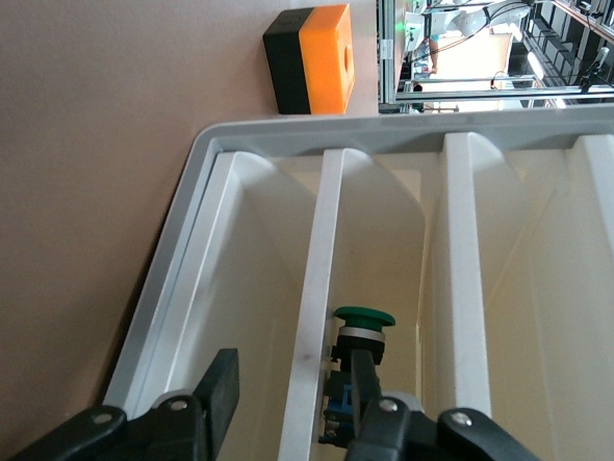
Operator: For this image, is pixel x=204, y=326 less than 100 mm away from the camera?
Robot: No.
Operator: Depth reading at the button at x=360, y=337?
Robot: 242 mm.
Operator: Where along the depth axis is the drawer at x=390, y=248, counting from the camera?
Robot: Roughly 308 mm from the viewpoint.
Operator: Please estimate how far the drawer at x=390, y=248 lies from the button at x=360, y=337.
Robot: The distance is about 89 mm.
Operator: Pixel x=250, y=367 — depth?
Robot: 261 mm or so.
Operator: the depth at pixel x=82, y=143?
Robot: Approximately 169 mm.
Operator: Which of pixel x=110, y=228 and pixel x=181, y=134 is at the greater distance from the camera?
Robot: Pixel x=181, y=134, it's more distant.
